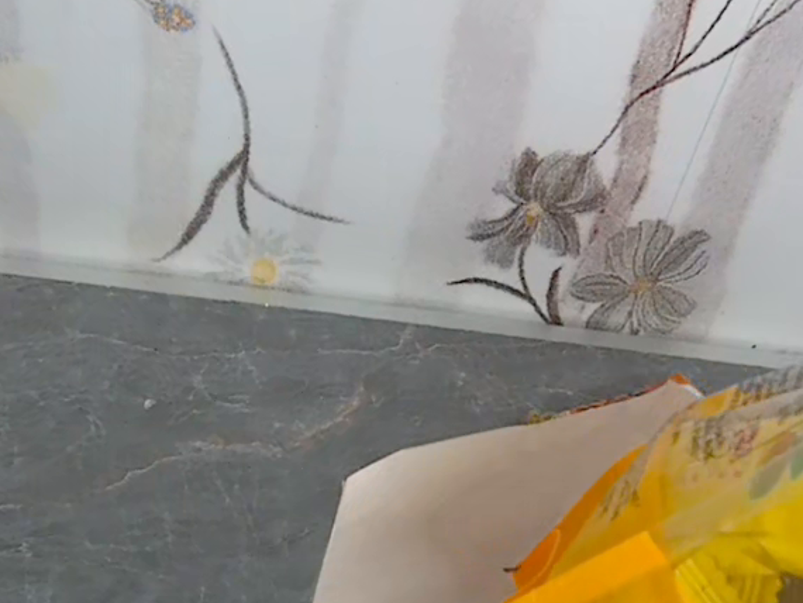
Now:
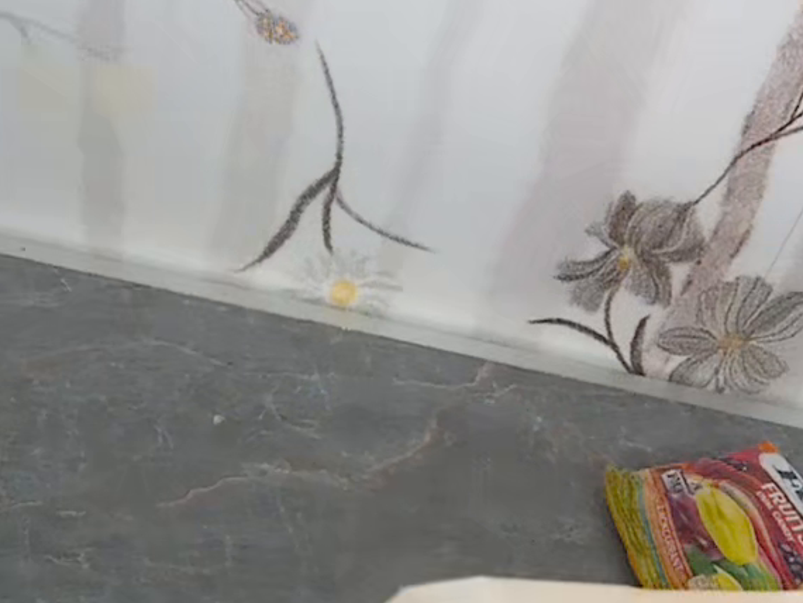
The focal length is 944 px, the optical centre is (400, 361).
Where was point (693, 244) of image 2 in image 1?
[595, 194]
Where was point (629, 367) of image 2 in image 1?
[546, 318]
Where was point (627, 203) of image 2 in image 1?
[529, 159]
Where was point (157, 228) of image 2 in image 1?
[72, 224]
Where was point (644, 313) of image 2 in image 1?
[556, 264]
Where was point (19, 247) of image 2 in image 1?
out of view
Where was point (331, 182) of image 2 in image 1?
[241, 164]
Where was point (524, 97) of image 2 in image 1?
[420, 65]
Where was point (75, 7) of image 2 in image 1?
out of view
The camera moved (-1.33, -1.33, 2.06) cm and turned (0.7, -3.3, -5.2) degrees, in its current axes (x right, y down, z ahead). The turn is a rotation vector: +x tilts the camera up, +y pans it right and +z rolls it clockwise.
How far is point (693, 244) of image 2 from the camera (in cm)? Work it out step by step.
Same point in image 1: (595, 194)
Lens distortion: small, but non-square pixels can throw off triangulation
Estimated depth ≈ 62.0 cm
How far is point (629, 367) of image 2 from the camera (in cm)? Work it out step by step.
Same point in image 1: (546, 318)
Lens distortion: small
With the camera's turn undone = (546, 318) rotated by (-0.7, 3.3, 5.2) degrees = (605, 345)
Disparity in x = 605 - 629 = -24 px
Pixels from centre = 605 - 400 = 205 px
Depth = (focal length · move right - pixels from centre · move ahead) / disparity = (944 · (-1.33) - 205 · 2.06) / (-24) = (-1255.52 - 422.3) / (-24) = -1677.82 / (-24) = 69.9 cm
